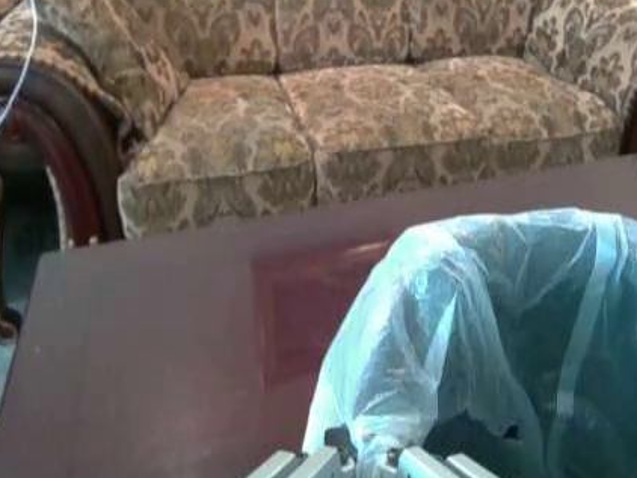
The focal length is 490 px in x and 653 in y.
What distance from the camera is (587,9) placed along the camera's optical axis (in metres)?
1.830

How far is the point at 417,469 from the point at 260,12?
69.00 inches

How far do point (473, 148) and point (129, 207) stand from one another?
0.989 metres

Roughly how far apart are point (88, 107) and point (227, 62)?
0.612m

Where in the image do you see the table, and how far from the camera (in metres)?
(151, 349), 0.735 metres

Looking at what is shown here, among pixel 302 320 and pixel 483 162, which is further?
pixel 483 162

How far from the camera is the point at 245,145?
1366 millimetres

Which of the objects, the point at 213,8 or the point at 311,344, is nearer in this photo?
the point at 311,344

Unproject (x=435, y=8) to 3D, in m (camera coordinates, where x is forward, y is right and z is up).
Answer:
(1.912, 0.454, 0.668)

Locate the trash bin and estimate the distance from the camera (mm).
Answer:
(603, 349), 278 mm

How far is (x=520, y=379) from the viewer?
0.932 feet

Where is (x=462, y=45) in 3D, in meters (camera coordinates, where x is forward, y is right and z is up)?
(1.960, 0.575, 0.576)

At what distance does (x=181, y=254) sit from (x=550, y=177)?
0.870m

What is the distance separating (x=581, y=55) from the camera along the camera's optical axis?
70.39 inches

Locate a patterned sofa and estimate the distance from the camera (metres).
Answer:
[349,47], 1.869 metres

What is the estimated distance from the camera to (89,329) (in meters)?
0.769

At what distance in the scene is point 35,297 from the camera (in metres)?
0.818

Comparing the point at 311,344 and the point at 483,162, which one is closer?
the point at 311,344

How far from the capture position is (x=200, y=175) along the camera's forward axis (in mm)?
1319

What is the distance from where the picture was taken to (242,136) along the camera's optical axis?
138.4 cm
